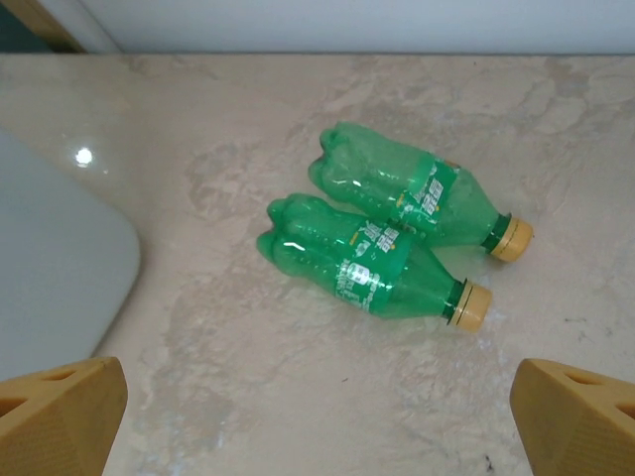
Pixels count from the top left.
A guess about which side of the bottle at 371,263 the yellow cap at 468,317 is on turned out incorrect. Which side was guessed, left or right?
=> left
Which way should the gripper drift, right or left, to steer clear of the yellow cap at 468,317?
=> left
